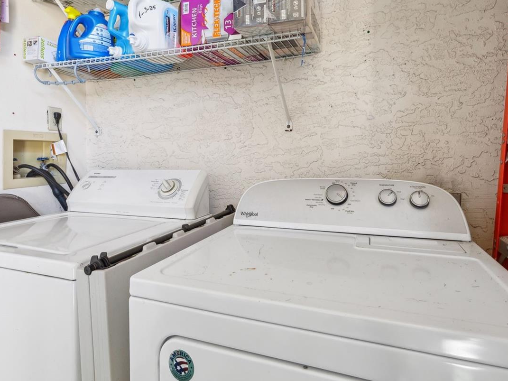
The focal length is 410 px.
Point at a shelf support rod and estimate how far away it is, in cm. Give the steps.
Location: (281, 88)
Endpoints: (268, 41), (291, 130)
Apparent span = √((291 - 268)² + (130 - 41)²) = 92 px
Physical span ≈ 32.1 cm
Depth = focal length · physical span / apparent span = 410 · 32.1 / 92 = 143.1 cm
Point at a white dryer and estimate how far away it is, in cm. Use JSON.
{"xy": [350, 308], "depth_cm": 67.4}
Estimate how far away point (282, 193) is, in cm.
120.6
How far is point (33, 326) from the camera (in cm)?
88.3
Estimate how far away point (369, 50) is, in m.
1.34
